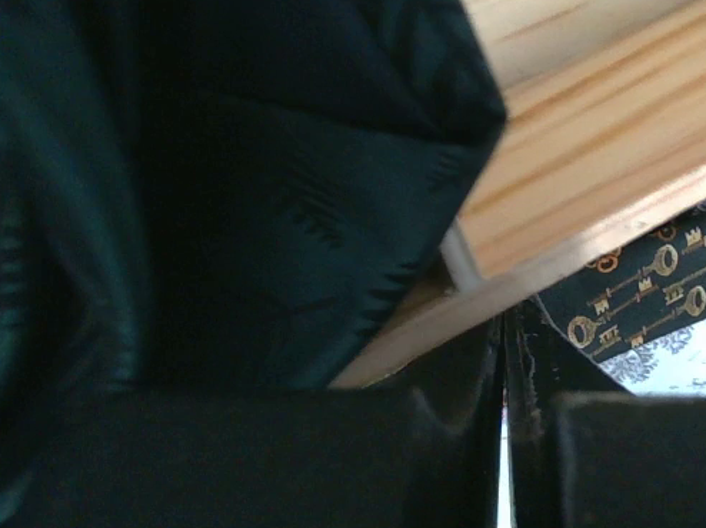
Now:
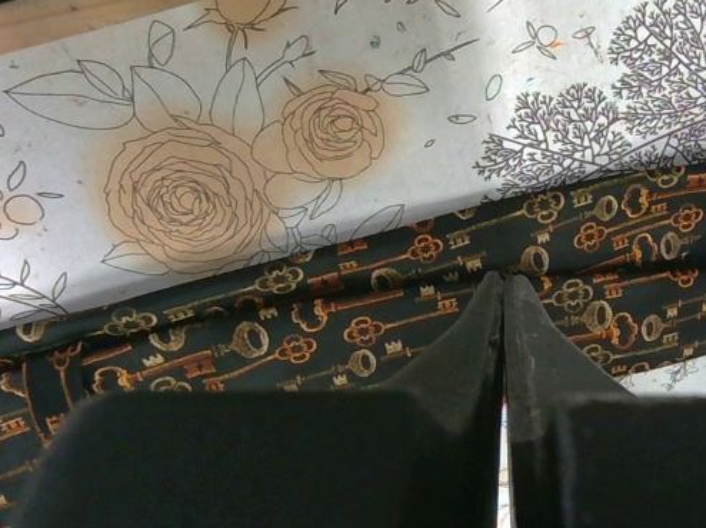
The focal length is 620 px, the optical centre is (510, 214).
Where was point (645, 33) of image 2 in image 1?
hidden
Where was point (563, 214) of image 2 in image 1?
hidden
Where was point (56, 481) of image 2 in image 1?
on the gripper
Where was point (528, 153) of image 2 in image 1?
hidden
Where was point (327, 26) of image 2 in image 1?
hidden
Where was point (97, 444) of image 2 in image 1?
on the gripper
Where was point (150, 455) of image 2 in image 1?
on the gripper
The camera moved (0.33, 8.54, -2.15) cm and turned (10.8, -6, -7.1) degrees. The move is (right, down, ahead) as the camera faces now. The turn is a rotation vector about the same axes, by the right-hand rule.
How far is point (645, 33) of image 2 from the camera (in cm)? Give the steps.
Same point in image 1: hidden, so can't triangulate
Estimated depth ≈ 17.6 cm
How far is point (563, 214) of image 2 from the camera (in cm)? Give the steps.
Same point in image 1: hidden, so can't triangulate
Estimated depth ≈ 18.6 cm
